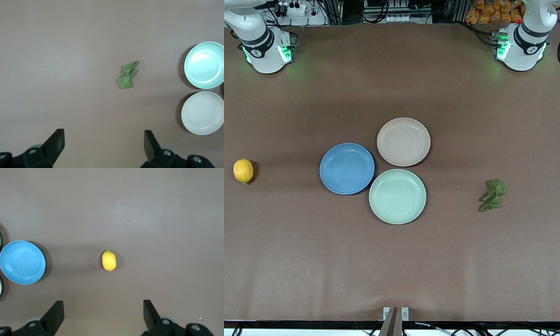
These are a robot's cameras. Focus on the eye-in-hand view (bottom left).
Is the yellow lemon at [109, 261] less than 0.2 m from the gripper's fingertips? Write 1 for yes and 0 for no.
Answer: 0
